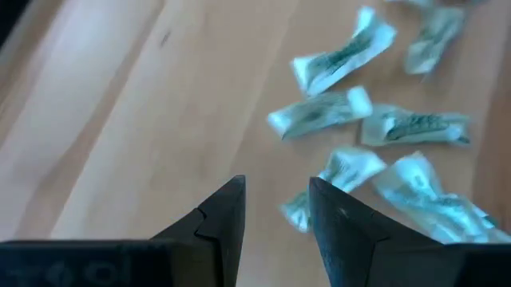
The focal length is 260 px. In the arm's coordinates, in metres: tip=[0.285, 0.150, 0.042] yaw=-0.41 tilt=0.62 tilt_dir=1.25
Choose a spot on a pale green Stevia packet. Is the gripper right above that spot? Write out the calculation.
Pale green Stevia packet: at (336, 108)
Going straight down, the gripper lands at: (280, 198)
Error right in the picture ~ 0.035 m
Error up in the picture ~ 0.051 m
Picture right, in the arm's axes = (cos(yaw), sin(yaw)) = (cos(-0.41), sin(-0.41)) = (0.917, -0.399)
Picture up, in the arm's axes = (-sin(yaw), cos(yaw)) = (0.399, 0.917)
Move = error right * picture right + error up * picture up = 0.035 * (0.917, -0.399) + 0.051 * (0.399, 0.917) = (0.052, 0.033) m
Target = tip + move = (0.285, 0.150) + (0.052, 0.033) = (0.337, 0.183) m
Distance to move = sqrt(0.052**2 + 0.033**2) = 0.062 m
Lined up (within 0.02 m)? 0.062 >= 0.02, so no
